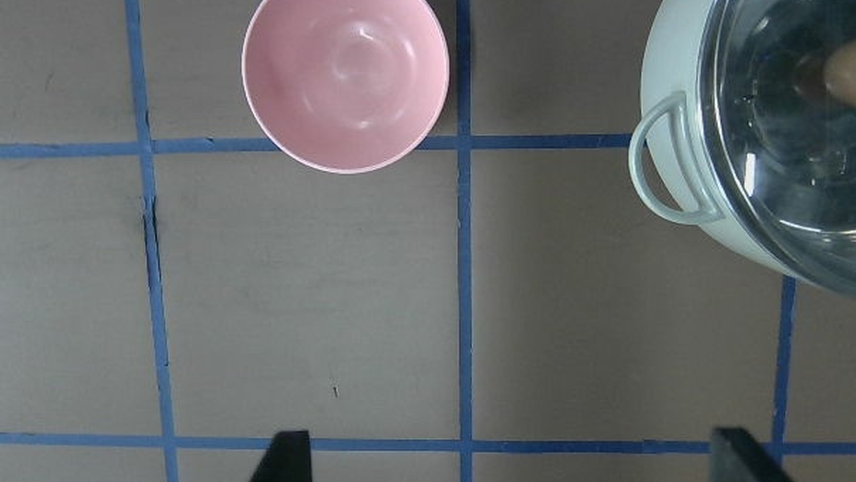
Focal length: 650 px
To line the hand up with the lid seen at (801, 60), how far left or right, and how far up or down? Measure in mm. Format: JSON Count right and up as positive.

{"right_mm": 206, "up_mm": 125}

What's the remaining forward stroke to the lid seen at (801, 60)? Measure in mm. Format: JSON

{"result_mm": 266}

